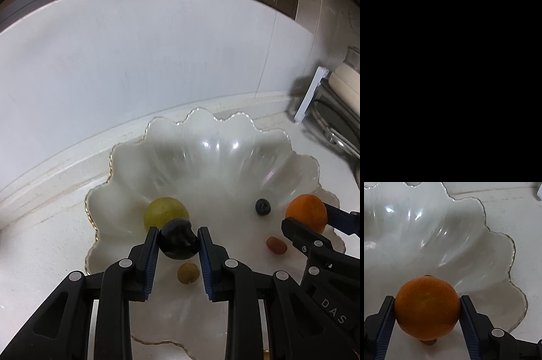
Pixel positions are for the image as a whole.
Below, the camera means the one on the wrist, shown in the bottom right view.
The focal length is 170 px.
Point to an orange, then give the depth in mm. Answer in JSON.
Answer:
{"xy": [427, 307], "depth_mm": 101}

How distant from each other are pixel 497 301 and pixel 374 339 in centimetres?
11.6

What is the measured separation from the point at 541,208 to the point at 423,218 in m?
0.247

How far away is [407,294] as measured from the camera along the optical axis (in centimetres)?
10.5

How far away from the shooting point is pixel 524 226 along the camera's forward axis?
0.275 meters

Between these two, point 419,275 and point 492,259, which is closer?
point 492,259

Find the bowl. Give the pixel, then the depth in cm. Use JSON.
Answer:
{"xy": [396, 195], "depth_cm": 20.3}

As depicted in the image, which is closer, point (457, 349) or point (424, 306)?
point (424, 306)

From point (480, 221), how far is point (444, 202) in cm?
5.1

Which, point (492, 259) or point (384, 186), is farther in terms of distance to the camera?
point (384, 186)

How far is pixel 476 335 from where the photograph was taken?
8.2 centimetres

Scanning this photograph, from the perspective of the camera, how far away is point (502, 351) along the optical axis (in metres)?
0.069

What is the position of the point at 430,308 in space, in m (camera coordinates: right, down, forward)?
(-0.013, 0.022, 0.101)

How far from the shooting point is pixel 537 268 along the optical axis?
240 mm

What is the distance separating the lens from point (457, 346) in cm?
17.5

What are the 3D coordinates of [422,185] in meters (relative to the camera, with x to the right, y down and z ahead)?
(-0.036, -0.108, 0.199)

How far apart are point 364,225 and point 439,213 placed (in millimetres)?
105

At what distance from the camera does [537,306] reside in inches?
8.40

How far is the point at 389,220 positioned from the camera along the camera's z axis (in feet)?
0.707
